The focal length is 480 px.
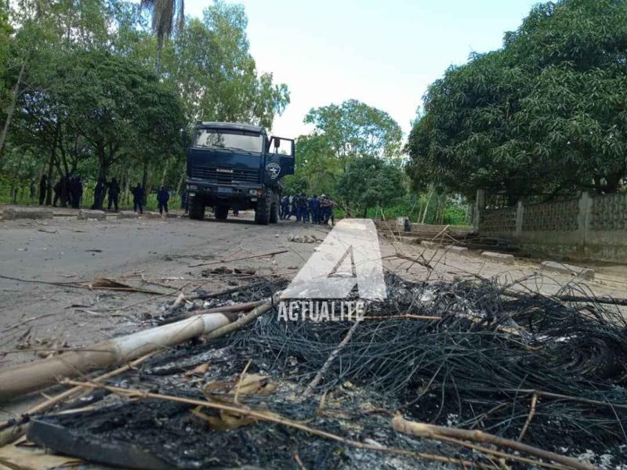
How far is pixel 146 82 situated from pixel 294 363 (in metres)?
20.2

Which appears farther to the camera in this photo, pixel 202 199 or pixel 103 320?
pixel 202 199

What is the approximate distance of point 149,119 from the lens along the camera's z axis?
66.5 feet

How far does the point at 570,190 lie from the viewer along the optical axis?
1725cm

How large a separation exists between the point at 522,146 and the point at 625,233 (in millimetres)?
3569

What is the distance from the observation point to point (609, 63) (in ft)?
43.6

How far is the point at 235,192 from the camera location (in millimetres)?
15344

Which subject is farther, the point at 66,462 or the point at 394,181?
the point at 394,181

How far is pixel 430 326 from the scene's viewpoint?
9.89 feet

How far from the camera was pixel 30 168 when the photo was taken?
29859 millimetres

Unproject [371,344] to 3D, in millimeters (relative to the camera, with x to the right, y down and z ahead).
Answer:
(321, 610, 2701)

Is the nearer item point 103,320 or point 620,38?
point 103,320

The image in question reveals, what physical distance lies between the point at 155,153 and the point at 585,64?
16136 mm

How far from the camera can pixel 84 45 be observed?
22016mm

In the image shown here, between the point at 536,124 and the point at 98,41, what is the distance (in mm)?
21397

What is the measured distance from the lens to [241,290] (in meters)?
4.16

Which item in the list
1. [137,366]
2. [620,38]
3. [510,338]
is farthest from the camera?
[620,38]

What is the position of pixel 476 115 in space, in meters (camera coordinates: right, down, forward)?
(4.93, -3.60, 14.59)

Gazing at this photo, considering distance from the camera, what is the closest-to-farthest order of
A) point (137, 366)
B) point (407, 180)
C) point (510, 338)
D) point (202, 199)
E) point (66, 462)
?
1. point (66, 462)
2. point (137, 366)
3. point (510, 338)
4. point (202, 199)
5. point (407, 180)

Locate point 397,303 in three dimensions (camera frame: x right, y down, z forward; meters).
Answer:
(0.61, 0.50, 3.50)

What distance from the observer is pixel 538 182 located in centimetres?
1761

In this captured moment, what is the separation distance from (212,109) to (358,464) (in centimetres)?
3149

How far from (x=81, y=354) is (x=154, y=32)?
70.9ft
